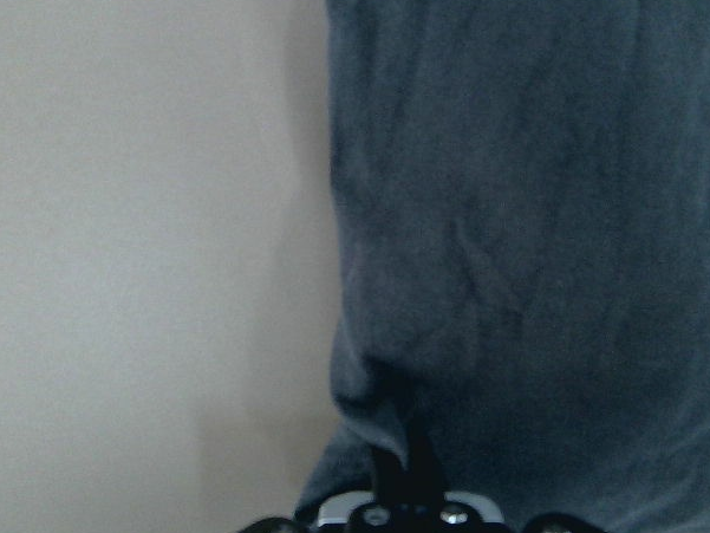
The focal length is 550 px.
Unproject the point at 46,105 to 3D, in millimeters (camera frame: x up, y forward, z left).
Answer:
(44, 149, 83)

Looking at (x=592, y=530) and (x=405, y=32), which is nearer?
(x=592, y=530)

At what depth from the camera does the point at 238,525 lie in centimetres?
16.6

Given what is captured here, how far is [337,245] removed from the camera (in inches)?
6.42

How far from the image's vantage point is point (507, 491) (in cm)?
16.8

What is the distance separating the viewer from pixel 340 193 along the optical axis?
158 mm

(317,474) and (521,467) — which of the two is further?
(521,467)

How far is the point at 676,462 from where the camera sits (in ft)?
0.572

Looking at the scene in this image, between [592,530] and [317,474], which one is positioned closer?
[592,530]

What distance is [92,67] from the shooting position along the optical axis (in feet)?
0.496

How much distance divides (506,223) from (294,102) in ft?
0.236

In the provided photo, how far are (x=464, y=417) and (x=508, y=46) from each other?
0.111m

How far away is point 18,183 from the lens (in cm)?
14.8

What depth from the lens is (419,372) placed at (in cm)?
16.1

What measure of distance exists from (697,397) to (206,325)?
0.154 m

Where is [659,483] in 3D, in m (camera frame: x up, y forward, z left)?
(-0.070, 0.175, -0.098)

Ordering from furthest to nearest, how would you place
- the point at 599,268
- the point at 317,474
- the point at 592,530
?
the point at 599,268, the point at 317,474, the point at 592,530

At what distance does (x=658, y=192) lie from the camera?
16.7cm

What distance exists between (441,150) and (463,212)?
19 millimetres

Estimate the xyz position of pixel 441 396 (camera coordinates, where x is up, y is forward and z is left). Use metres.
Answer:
(-0.039, 0.163, -0.026)

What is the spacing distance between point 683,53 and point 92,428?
205 millimetres

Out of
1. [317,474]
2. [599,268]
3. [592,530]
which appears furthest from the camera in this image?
[599,268]

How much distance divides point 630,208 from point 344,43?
3.89 inches
